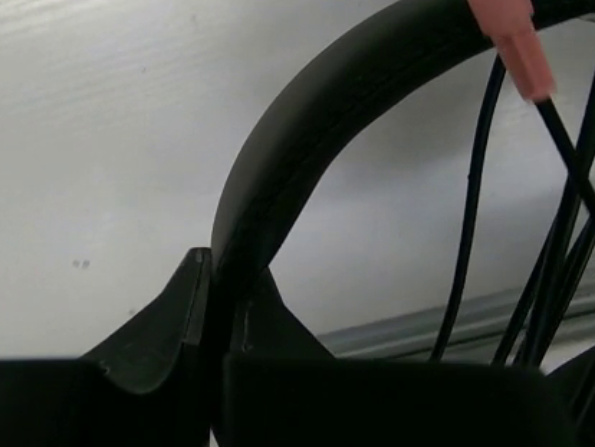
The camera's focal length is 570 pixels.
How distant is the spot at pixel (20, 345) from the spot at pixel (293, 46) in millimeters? Estimated: 231 millimetres.
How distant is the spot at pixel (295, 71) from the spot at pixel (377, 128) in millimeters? Estimated: 49 millimetres.
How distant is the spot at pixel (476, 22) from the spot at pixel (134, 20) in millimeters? Estimated: 187 millimetres.
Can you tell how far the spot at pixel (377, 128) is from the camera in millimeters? That's 274 millimetres.
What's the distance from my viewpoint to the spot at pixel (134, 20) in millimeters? It's roughly 243 millimetres from the lens.
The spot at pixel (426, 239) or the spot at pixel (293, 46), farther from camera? The spot at pixel (426, 239) is deeper.
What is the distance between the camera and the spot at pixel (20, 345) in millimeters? 321 millimetres or so.
